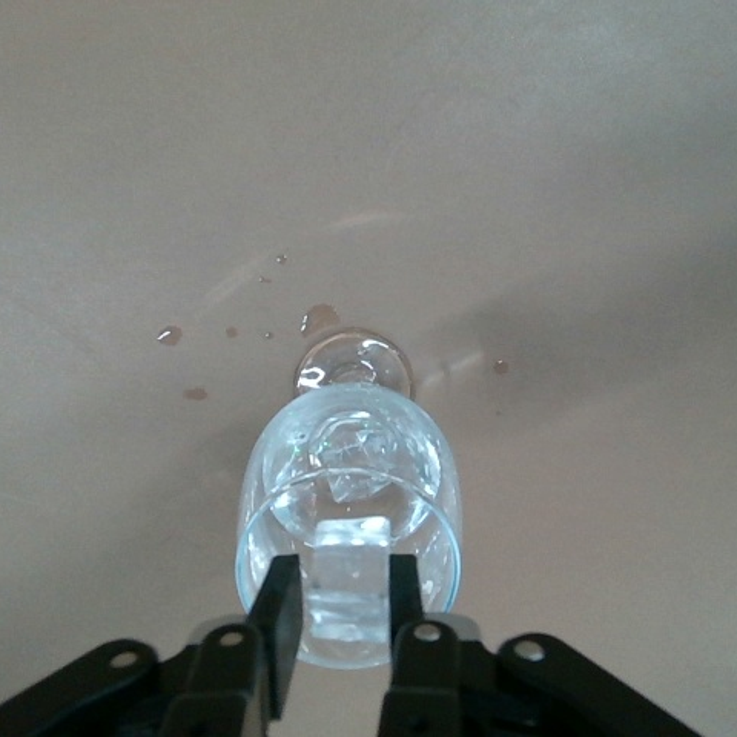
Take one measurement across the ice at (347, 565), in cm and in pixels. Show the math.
Real span ≈ 3.3 cm
Endpoints: (346, 641), (348, 519)
Apparent span = √((348 - 346)² + (641 - 519)²) = 122 px
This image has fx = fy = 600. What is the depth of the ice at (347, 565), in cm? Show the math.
Distance from the camera = focal length · real span / apparent span = 600 · 3.3 / 122 = 16.2 cm
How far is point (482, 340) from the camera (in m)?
0.352
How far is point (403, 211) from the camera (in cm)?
33.3
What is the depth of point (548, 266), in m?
0.343
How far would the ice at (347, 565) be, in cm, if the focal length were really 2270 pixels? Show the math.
Distance from the camera = focal length · real span / apparent span = 2270 · 3.3 / 122 = 61.4 cm
